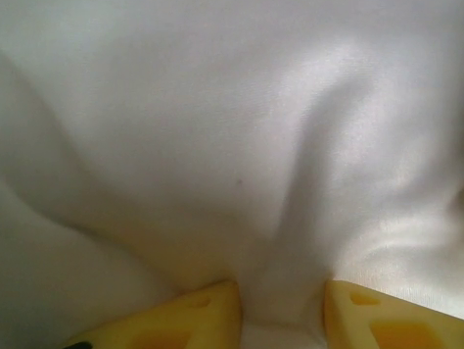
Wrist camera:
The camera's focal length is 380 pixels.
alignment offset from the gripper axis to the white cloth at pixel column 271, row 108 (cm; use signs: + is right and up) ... (-0.2, 4.3)
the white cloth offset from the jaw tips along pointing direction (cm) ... 1.8
